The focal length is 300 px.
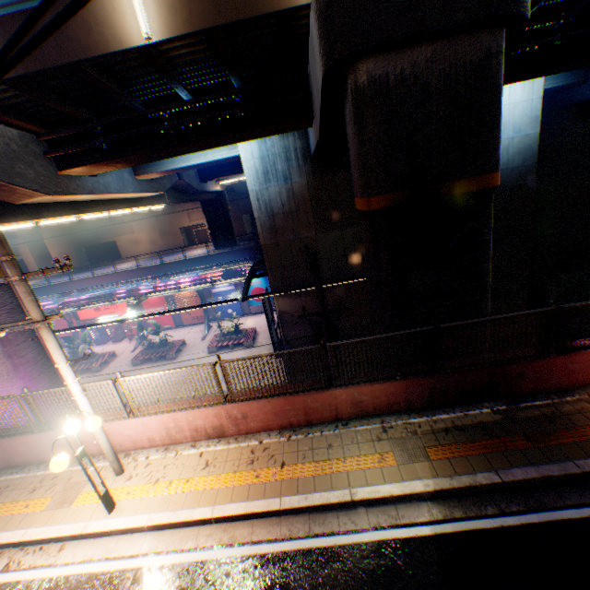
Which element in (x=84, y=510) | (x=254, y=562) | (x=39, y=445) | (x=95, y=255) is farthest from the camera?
(x=95, y=255)

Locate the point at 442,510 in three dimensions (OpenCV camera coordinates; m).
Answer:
(2.65, 3.86, 5.29)

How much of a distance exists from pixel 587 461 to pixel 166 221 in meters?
53.1

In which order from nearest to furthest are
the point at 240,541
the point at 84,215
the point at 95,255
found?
the point at 240,541
the point at 84,215
the point at 95,255

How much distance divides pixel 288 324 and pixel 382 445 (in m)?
12.6

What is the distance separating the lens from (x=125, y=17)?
21.6 feet

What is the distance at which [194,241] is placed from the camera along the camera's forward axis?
51.9 m

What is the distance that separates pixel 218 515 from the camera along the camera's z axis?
5777 millimetres

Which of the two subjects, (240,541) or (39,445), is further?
(39,445)

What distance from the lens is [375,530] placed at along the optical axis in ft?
17.1

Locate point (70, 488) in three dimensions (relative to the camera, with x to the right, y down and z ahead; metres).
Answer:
(-5.39, 4.64, 7.09)

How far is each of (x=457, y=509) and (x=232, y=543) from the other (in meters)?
4.13

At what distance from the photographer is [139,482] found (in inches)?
270

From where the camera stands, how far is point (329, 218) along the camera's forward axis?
16.6m

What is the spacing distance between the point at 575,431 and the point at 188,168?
18.6 metres

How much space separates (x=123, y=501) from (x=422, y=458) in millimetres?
6489

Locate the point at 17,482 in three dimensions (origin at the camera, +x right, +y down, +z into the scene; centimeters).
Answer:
(-714, 482, 758)

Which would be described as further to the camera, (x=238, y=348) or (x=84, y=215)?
(x=238, y=348)

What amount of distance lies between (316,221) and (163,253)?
39.5 metres

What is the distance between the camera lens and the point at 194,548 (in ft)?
18.1

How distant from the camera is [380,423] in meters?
7.13

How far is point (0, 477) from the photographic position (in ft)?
25.8
